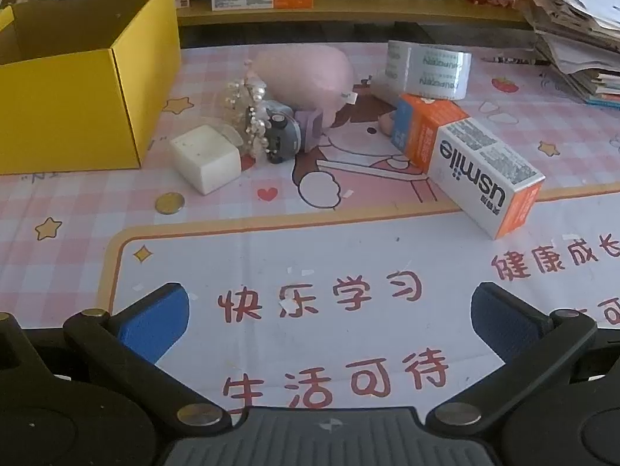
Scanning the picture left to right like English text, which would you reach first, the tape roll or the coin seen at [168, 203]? the coin
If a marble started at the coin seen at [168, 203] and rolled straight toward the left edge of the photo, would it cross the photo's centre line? no
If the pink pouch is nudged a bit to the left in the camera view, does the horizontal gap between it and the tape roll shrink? no
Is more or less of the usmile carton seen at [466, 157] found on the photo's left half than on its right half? less
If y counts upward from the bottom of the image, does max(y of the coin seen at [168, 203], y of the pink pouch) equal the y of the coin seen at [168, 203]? no
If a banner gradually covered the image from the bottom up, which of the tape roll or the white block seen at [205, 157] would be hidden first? the white block
